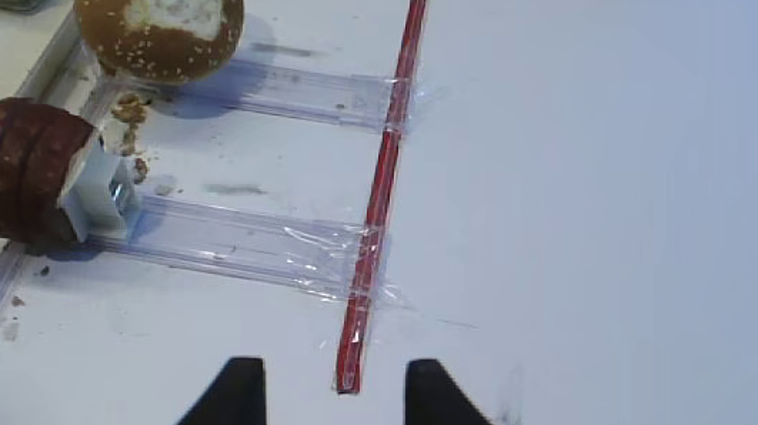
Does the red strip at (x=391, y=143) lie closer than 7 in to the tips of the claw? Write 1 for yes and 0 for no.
0
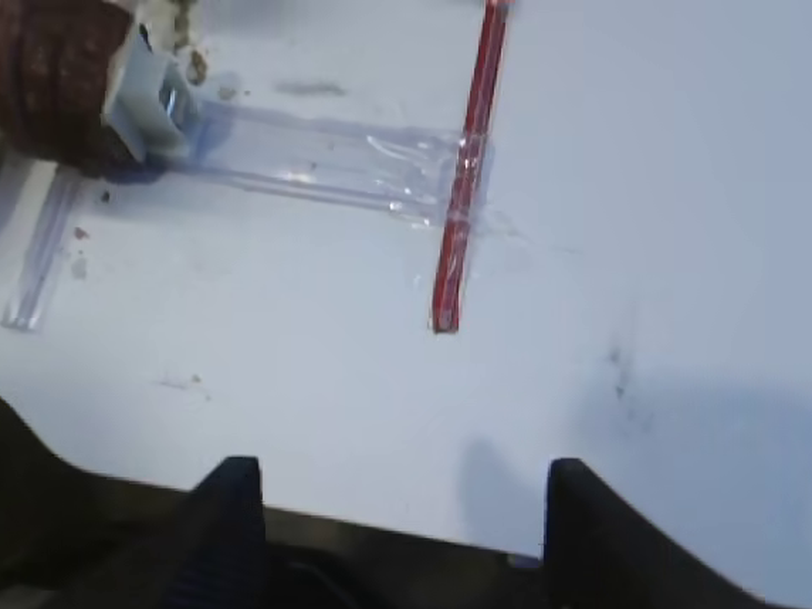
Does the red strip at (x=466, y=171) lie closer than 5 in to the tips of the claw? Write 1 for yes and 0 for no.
0
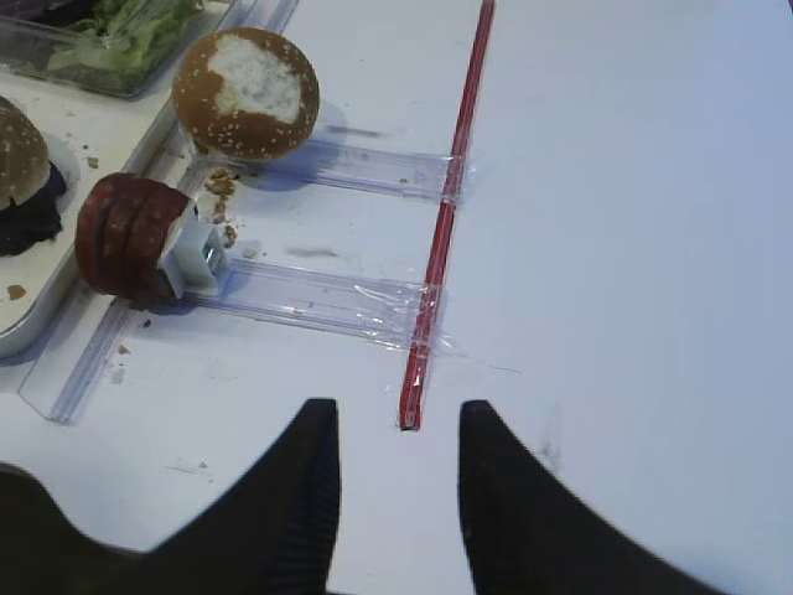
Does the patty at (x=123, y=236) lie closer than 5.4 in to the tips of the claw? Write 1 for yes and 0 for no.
0
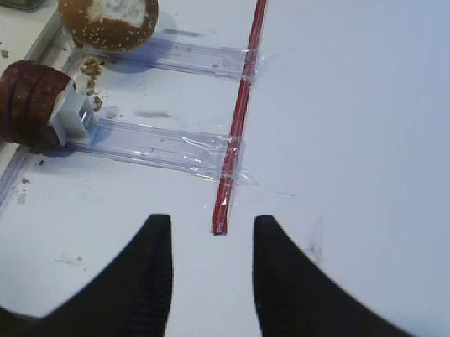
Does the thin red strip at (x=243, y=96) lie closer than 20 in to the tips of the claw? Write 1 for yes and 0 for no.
1
